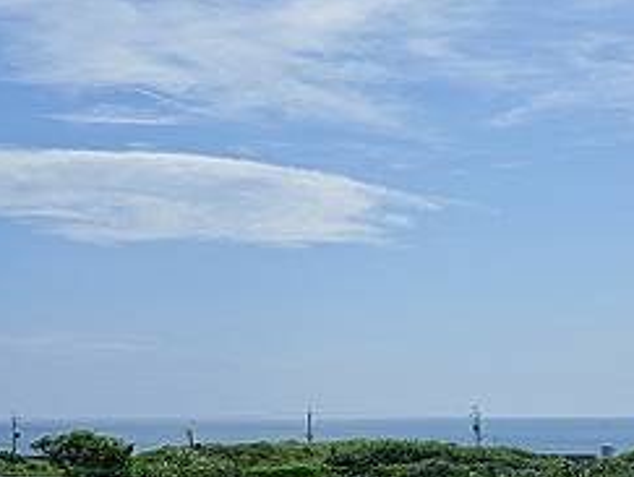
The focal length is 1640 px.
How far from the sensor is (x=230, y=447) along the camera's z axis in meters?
31.7

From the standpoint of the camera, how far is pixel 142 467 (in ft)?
84.4

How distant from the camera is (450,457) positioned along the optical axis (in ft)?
105

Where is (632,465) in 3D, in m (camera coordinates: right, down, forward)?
(5.11, 3.67, 26.31)

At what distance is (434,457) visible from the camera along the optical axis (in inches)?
1247

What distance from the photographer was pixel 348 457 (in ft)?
98.5

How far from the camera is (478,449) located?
34.3 meters

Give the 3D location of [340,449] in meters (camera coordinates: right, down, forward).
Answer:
(0.46, 4.11, 31.73)

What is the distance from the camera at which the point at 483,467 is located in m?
30.2

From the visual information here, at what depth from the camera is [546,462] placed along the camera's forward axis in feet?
105

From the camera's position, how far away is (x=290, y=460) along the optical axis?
29.7 meters
